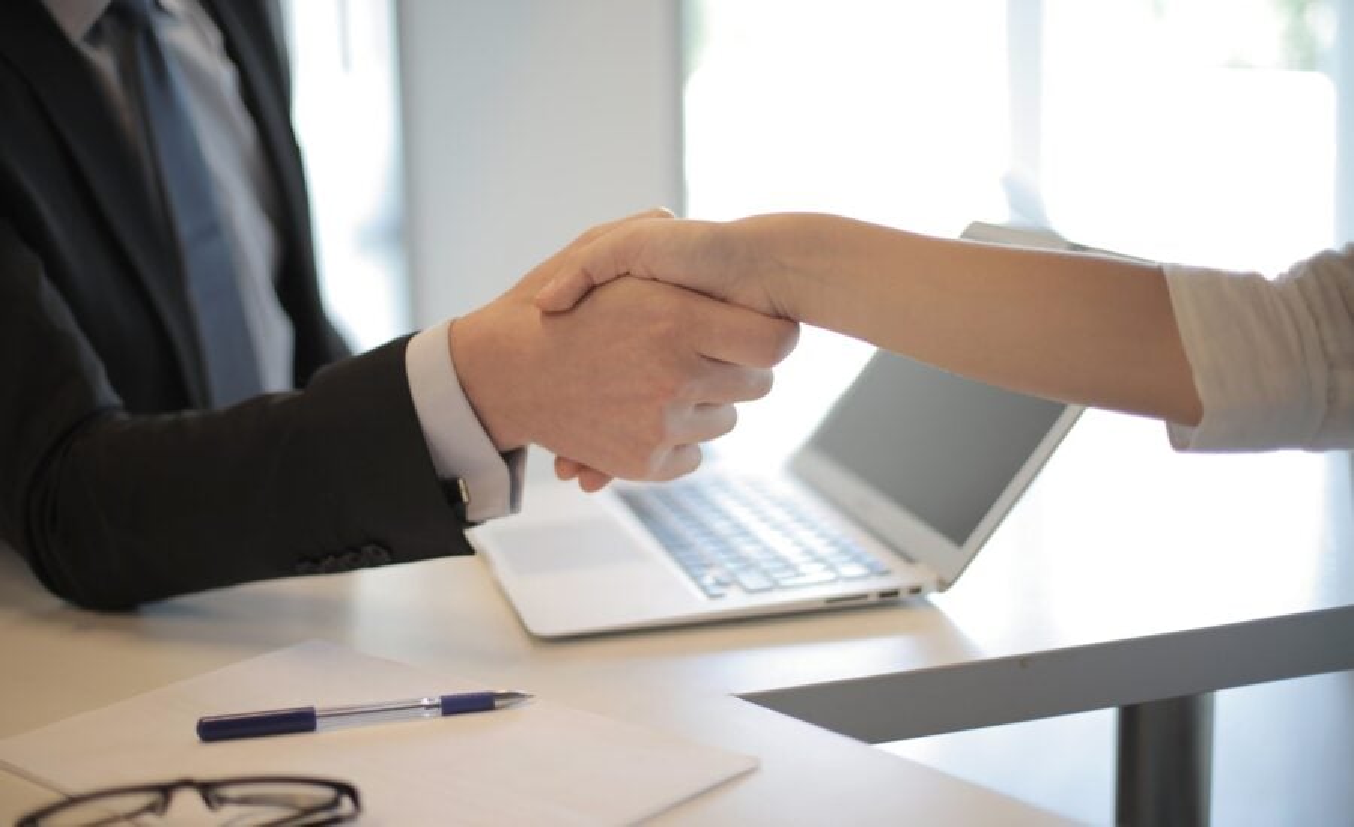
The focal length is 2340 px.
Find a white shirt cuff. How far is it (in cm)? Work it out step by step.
Pixel: (459, 430)
Endpoints: (412, 337), (501, 516)
Size in the image = sqrt((501 - 412)^2 + (516 - 337)^2) = 200 px
Actual size: about 9.2 cm
Distance from the camera = focal length * actual size / size in the image = 2340 * 9.2 / 200 = 107.6 cm
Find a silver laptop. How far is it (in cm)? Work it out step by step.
Pixel: (787, 519)
Endpoints: (507, 596), (1071, 424)
Size in the image = sqrt((1071 - 507)^2 + (596 - 424)^2) = 590 px
Actual size: about 28.7 cm
Distance from the camera = focal length * actual size / size in the image = 2340 * 28.7 / 590 = 113.8 cm
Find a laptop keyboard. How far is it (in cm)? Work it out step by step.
Pixel: (745, 536)
Endpoints: (622, 499), (886, 572)
Size in the image = sqrt((886 - 622)^2 + (572 - 499)^2) = 274 px
Actual size: about 13.6 cm
Distance from the camera = focal length * actual size / size in the image = 2340 * 13.6 / 274 = 116.1 cm
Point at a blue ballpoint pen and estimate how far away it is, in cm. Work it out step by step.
Pixel: (351, 714)
Endpoints: (197, 730), (528, 696)
Size in the image = sqrt((528 - 197)^2 + (730 - 696)^2) = 333 px
Actual size: about 13.1 cm
Distance from the camera = focal length * actual size / size in the image = 2340 * 13.1 / 333 = 92.1 cm
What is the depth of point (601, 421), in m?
1.088
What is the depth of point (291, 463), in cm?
106.7
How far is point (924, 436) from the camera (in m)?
1.172
